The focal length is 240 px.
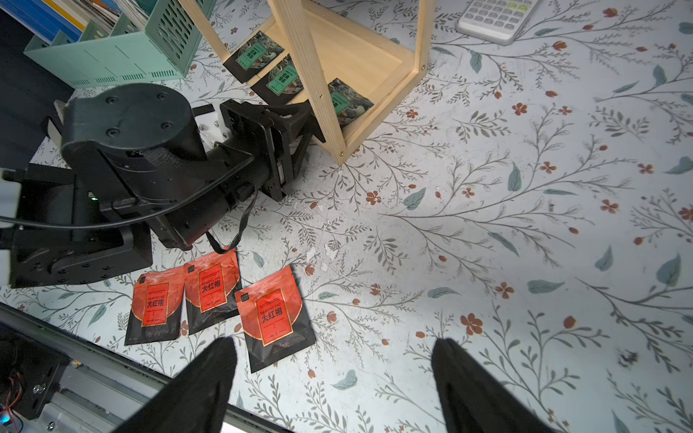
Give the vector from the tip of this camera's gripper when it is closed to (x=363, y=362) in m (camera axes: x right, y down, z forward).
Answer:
(0.028, 0.097, 0.159)

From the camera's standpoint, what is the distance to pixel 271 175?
0.921 feet

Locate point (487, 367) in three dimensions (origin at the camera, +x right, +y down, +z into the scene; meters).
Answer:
(0.143, 0.137, 0.229)

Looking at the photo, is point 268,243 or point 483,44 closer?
point 268,243

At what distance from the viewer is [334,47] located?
1.258 feet

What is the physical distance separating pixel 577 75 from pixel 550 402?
344 millimetres

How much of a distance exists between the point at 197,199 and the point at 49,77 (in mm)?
678

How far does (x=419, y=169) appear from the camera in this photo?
30.9cm

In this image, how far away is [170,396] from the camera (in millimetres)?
65

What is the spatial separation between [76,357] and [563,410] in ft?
1.877

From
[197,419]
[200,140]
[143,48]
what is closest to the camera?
[197,419]

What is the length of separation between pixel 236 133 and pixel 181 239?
11.4 cm

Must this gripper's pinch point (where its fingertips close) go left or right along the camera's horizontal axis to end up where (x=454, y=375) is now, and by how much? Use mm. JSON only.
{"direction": "right", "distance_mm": 38}

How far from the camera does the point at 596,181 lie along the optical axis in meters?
0.258

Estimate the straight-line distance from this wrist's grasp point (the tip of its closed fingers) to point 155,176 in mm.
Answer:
169

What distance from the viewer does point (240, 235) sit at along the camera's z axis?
1.077 ft

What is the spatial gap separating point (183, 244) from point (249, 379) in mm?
166

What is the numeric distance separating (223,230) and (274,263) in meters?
0.097

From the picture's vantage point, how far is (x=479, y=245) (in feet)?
0.867

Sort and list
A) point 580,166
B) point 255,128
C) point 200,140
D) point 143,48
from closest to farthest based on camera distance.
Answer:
point 200,140 < point 255,128 < point 580,166 < point 143,48

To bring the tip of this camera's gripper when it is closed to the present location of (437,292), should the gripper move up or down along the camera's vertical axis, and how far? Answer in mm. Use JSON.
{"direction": "down", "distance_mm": 30}

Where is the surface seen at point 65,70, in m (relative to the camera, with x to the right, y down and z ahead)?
(-0.579, -0.283, 0.517)

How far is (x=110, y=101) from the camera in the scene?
6.27 inches

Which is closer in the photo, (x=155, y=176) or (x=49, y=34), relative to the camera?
(x=155, y=176)

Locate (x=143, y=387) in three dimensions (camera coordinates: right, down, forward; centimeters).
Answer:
(-23.9, 20.4, 30.1)

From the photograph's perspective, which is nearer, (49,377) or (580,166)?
(580,166)

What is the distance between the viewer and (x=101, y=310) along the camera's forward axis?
1.156 ft
